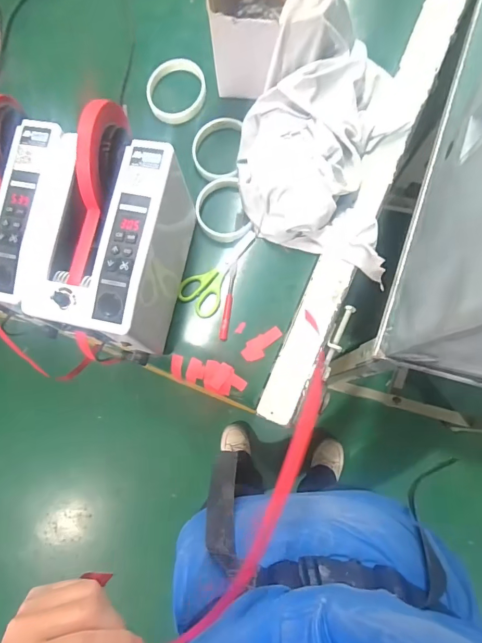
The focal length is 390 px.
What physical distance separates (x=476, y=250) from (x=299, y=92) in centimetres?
28.0

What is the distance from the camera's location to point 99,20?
670mm

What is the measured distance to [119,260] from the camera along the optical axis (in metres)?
0.413

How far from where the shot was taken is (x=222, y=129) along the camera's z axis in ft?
1.935

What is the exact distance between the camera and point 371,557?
13.85 inches

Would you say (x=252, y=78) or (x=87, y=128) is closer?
(x=87, y=128)

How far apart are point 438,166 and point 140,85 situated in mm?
429

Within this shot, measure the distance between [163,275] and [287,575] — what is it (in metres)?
0.390

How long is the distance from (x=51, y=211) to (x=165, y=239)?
0.490ft

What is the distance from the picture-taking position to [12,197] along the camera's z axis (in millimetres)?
441

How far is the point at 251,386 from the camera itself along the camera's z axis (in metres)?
0.527

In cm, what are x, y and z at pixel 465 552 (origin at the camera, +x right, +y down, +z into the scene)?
(65.5, 69.1, 115.0)

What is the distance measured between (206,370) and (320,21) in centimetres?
40.7

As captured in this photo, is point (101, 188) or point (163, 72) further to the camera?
point (163, 72)

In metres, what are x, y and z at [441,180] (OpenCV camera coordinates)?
(0.231, -0.159, 0.536)

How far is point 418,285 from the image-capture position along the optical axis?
49.2 centimetres

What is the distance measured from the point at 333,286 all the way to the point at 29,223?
376 millimetres

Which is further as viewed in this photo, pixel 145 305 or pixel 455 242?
pixel 145 305

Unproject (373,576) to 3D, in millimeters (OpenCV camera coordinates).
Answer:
(119, 231, 338)

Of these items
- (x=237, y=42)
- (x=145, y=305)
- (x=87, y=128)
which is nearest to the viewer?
(x=87, y=128)

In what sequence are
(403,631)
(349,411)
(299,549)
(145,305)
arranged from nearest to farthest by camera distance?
(403,631) → (299,549) → (145,305) → (349,411)

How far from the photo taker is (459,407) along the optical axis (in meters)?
1.247

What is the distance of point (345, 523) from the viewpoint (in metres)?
0.387
